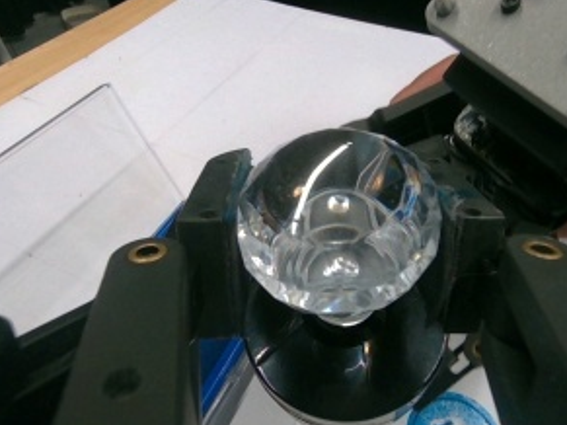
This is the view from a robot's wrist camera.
Please tell me the depth of the point at (365, 309) as seen from the camera. Give it in centimetres. Use a full sentence.

The image puts the point at (365, 309) at a depth of 8.1cm.

ok so the point at (534, 197) and the stamp at pixel (341, 359), which one is further away from the camera in this shot
Use a full sentence.

Between the point at (534, 197) and the stamp at pixel (341, 359), the greater distance from the camera belongs to the point at (534, 197).

Please tell me the depth of the point at (100, 2) as seen from the camera. Give it in centimetres. Use a full sentence.

From the viewpoint of this photo, the point at (100, 2) is 203.3cm away.

Compare the depth of the point at (151, 0) and the point at (534, 90). Which is farther? Use a full sentence.

Between the point at (534, 90) and the point at (151, 0), the one that lies farther from the camera is the point at (151, 0).

Give an estimate of the distance between the point at (534, 197) and the stamp at pixel (341, 359). Give it in centimetres. Use a full sentence.

In the real scene, the point at (534, 197) and the stamp at pixel (341, 359) are separated by 8.3cm, point to point.

How far from the camera would you say the point at (353, 100) is in centimetres? Use a full sentence.

The point at (353, 100) has a depth from the camera of 37.4cm.

What's the depth of the point at (536, 291) in this frame in centimetres? Use a full sentence.

Seen from the camera, the point at (536, 291) lies at a depth of 6.5cm.

